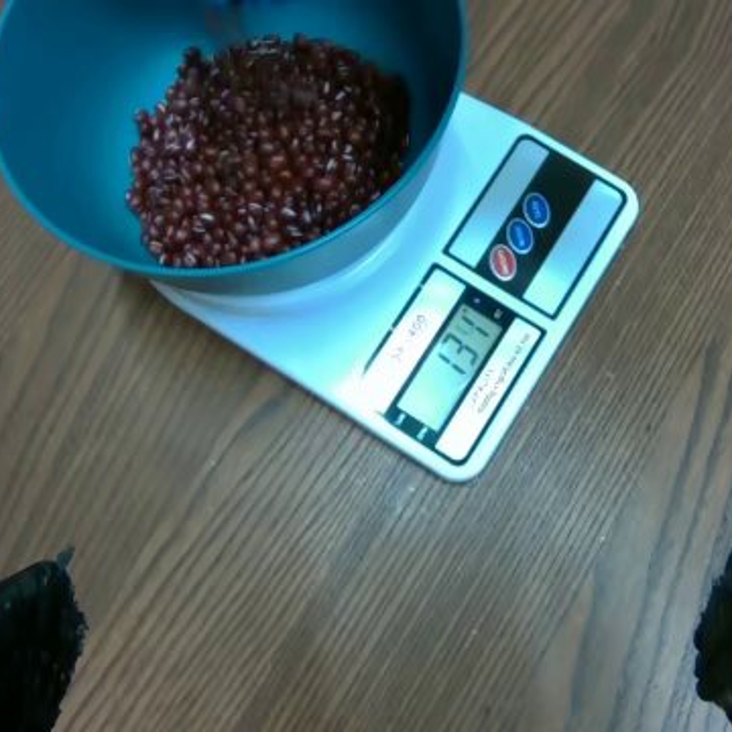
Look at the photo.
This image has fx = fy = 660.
The left-right offset of the teal bowl seen at (86, 53) with respect to the end effector is 5.0 inches to the left.
The off-center distance of the display seen at (466, 342) from the gripper centerline is 1.1 inches to the right.
In the gripper's frame, the teal bowl seen at (86, 53) sits relative to its pointing line, up or down, at 2.8 inches up.
The remaining forward travel before the fingers are even with the scale seen at (415, 338) is 7.2 inches.
